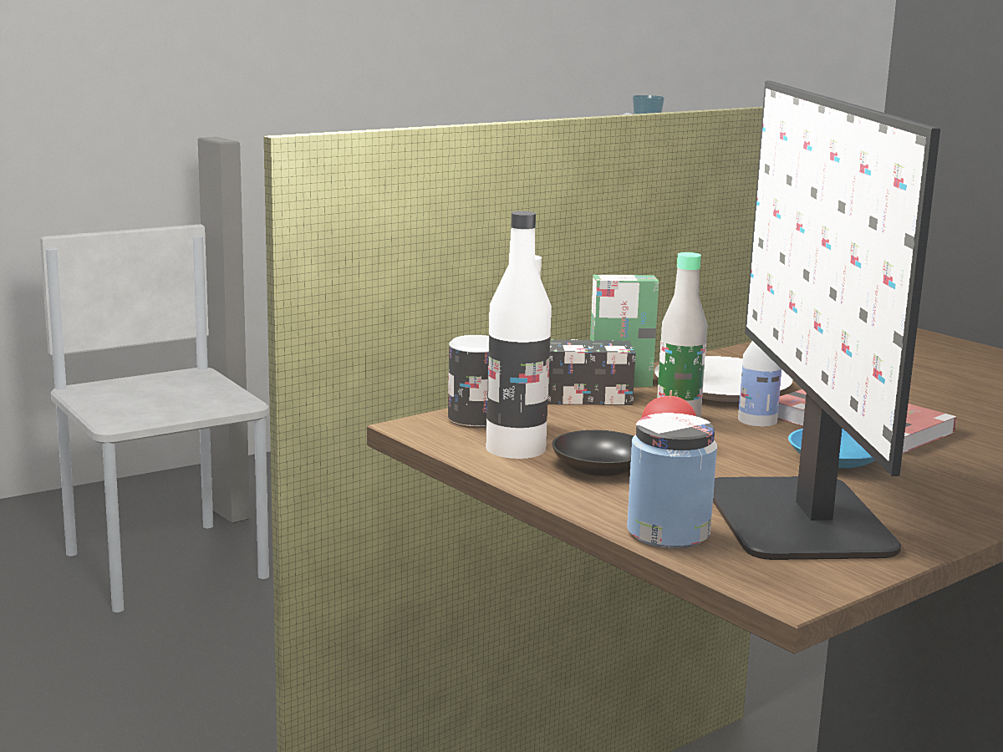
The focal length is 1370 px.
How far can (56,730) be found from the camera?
2788 mm

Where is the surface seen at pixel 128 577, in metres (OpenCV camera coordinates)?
(-0.952, 0.515, 3.487)

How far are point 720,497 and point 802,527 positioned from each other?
0.372 ft

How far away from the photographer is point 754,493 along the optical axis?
5.178 feet

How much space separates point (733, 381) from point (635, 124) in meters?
0.52

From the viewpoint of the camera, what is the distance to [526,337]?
165.5cm

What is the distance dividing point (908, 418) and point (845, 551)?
45.5 cm

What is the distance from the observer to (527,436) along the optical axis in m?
1.69

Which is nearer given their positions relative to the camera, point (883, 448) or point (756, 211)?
point (883, 448)

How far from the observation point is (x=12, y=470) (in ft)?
13.02

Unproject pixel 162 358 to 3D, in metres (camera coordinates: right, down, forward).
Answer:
(-1.026, -0.054, 4.136)

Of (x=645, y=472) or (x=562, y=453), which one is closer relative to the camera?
(x=645, y=472)

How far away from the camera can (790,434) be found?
71.60 inches

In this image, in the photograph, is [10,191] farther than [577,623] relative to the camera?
Yes

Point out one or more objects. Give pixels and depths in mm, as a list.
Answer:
- box (591, 372): 1903 mm

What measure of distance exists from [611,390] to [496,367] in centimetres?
28.6

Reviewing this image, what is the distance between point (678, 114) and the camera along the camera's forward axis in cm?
235.1

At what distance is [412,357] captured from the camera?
2106 mm
